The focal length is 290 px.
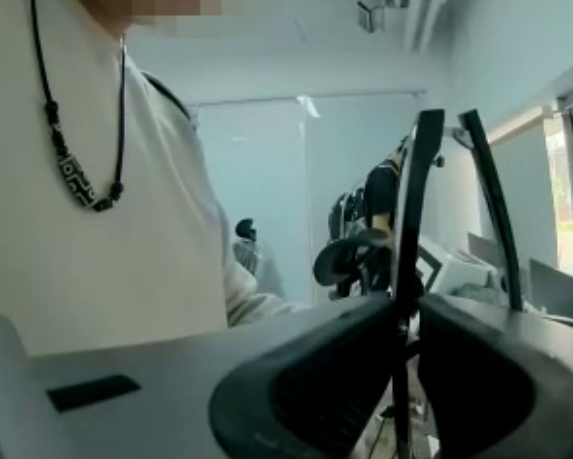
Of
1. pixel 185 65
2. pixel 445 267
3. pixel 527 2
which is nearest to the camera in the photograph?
pixel 445 267

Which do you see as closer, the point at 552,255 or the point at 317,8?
the point at 552,255

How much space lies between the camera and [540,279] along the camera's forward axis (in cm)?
92.2

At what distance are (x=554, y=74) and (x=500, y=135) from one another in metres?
0.919

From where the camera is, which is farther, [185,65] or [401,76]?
[185,65]

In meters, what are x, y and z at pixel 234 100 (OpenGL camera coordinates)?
(-0.563, 1.200, -2.777)

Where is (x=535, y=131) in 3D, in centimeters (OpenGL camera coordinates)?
(129.9, 47.8, -111.4)

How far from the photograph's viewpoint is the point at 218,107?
284.1 cm

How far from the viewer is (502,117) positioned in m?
1.231

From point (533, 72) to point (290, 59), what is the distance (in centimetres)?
223.5

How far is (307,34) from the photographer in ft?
8.098

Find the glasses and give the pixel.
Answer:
(414,197)

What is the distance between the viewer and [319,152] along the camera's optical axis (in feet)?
8.336

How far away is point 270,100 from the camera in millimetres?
2650

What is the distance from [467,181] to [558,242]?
3.888 feet

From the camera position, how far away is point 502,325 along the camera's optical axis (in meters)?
0.072

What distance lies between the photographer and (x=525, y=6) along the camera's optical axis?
2.511ft

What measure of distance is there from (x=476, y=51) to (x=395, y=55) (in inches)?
36.67
